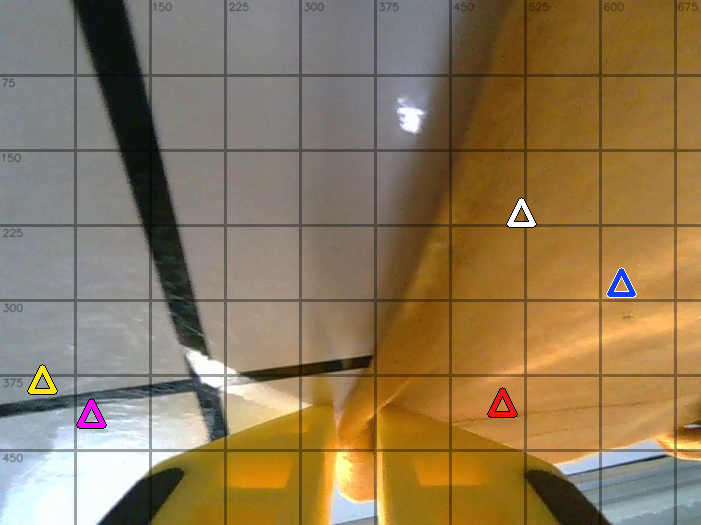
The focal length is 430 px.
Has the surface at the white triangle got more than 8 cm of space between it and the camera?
No
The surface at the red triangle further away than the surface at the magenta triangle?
Yes
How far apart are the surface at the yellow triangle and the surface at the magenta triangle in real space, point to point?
~1.3 cm
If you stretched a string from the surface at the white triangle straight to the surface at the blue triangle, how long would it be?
~3.1 cm
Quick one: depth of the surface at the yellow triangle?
~6.4 cm
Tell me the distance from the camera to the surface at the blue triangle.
~7.6 cm
